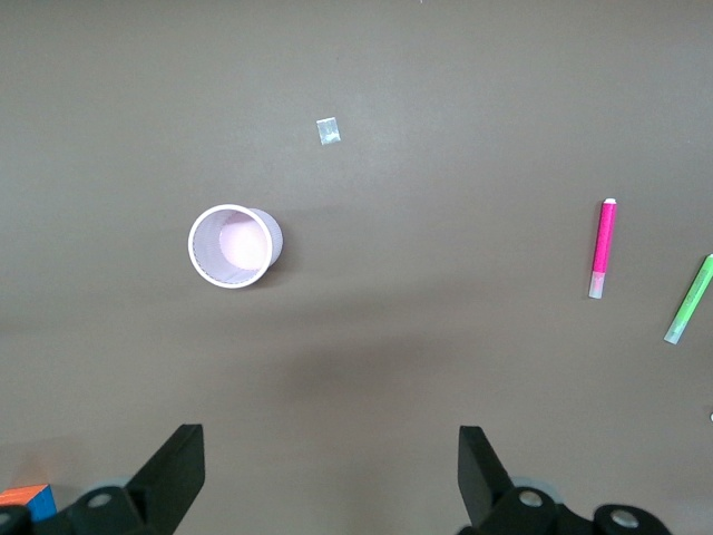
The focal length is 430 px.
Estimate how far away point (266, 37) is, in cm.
51.7
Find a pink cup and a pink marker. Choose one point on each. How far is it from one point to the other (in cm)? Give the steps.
Pink cup: pixel (232, 247), depth: about 55.3 cm
Pink marker: pixel (603, 247), depth: about 56.5 cm
Gap across the image: about 48.4 cm
Depth gap = 56.5 - 55.3 = 1.2 cm
Straight-line distance = sqrt(gap across the image^2 + depth gap^2) = sqrt(48.4^2 + 1.2^2) = 48.4 cm
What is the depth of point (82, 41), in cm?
51.2
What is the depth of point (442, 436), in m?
0.611
